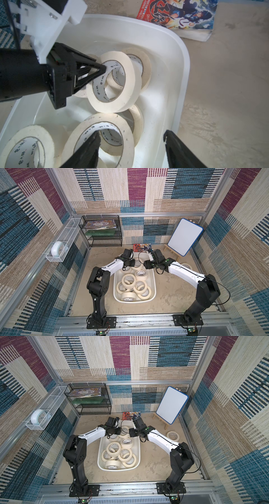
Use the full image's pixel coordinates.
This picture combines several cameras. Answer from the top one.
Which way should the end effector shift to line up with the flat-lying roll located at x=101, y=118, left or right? My answer: left.
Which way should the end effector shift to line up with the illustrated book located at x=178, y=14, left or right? My answer: right.
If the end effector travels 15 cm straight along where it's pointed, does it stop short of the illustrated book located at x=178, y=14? yes
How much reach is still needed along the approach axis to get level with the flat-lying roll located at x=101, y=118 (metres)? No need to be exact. Roughly 0.07 m.
